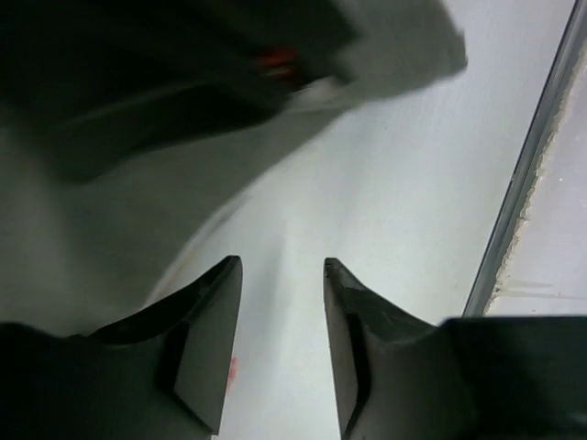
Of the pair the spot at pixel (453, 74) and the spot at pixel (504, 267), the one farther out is the spot at pixel (504, 267).
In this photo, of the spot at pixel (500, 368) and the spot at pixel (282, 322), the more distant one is the spot at pixel (282, 322).
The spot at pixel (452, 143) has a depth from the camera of 26.1 centimetres.
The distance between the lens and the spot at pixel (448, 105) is 25.1 centimetres.
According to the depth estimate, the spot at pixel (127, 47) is 6.5 centimetres from the camera.
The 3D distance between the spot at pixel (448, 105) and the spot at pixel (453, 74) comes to 2.1 centimetres.
